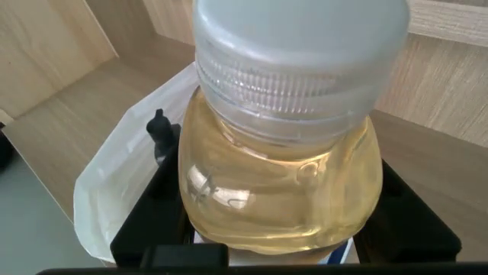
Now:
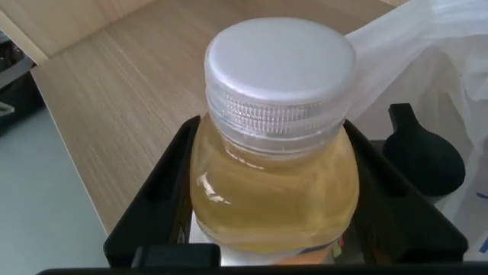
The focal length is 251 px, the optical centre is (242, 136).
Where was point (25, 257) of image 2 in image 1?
out of view
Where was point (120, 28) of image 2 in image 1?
[66, 93]
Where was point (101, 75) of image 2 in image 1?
[53, 125]
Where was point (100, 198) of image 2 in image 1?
[56, 190]
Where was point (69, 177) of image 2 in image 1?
[30, 230]
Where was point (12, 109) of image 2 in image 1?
out of view
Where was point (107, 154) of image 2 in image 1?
[59, 168]
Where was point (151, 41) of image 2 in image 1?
[87, 99]
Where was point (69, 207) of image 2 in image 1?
[31, 257]
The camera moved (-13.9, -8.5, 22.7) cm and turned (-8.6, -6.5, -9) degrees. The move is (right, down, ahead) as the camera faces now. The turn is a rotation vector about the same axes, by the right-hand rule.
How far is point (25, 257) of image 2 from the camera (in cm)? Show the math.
In image 1: out of view, so can't triangulate
Depth by eye ≈ 97.2 cm
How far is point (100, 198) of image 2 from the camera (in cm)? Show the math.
In image 1: (56, 190)
Lens distortion: small
With the camera's turn undone = (56, 190) rotated by (8.6, 6.5, 9) degrees = (96, 124)
Parallax in y = 124 − 198 = -74 px
Pixels from centre = 124 − 136 = -12 px
Depth = (focal length × move down − pixels from centre × move ahead) ÷ parallax = (251 × (-8.5) − (-12) × 22.7) ÷ (-74) = (-2133.5 − (-272.4)) ÷ (-74) = -1861.1 ÷ (-74) = 25.1 cm
